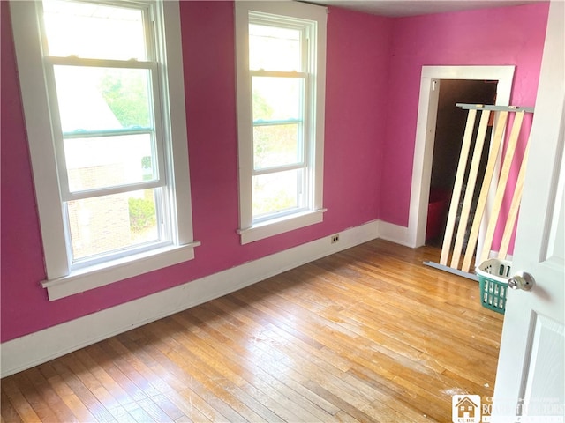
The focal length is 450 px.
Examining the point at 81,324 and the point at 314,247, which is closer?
the point at 81,324

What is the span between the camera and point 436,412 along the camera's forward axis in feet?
7.55

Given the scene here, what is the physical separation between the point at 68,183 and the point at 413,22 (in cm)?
339

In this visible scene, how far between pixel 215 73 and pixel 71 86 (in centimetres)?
97

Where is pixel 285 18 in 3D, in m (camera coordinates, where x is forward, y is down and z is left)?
(3.51, -1.52, -0.02)

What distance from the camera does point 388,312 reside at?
11.0 feet

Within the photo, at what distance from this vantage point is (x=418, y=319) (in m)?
3.24

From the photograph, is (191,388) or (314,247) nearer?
(191,388)

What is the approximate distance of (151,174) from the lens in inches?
120

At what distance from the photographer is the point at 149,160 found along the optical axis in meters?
3.04

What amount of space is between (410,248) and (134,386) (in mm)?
3120

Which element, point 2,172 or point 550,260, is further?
point 2,172

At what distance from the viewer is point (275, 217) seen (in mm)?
3934

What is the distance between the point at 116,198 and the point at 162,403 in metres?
1.32

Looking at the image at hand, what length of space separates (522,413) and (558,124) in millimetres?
1119

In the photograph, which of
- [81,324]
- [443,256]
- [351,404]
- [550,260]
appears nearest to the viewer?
[550,260]

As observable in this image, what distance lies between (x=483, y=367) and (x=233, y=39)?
8.96ft

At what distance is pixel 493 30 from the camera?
372 cm

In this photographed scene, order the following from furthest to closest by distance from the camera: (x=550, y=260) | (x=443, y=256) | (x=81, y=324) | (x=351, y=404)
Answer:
(x=443, y=256) > (x=81, y=324) > (x=351, y=404) > (x=550, y=260)

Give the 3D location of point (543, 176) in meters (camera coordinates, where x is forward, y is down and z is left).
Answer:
(1.58, -0.12, -0.92)

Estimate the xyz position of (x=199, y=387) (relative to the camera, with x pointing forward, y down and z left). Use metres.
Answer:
(2.50, 0.99, 0.46)

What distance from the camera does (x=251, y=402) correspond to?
238cm

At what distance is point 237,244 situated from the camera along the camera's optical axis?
11.9 feet
